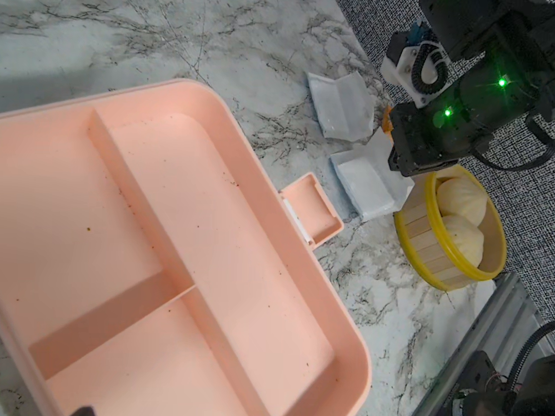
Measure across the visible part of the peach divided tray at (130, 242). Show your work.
Physical span ≈ 19.3 cm
Edges: (24, 377), (332, 207)
Apparent span = √((332 - 24)² + (377 - 207)²) = 352 px
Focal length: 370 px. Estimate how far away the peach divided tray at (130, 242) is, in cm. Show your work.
Depth = focal length · physical span / apparent span = 370 · 19.3 / 352 = 20.3 cm
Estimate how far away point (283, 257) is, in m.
0.24
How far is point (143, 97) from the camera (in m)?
0.21
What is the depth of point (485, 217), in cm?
53.6
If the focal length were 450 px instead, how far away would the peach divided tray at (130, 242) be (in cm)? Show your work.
Depth = focal length · physical span / apparent span = 450 · 19.3 / 352 = 24.7 cm
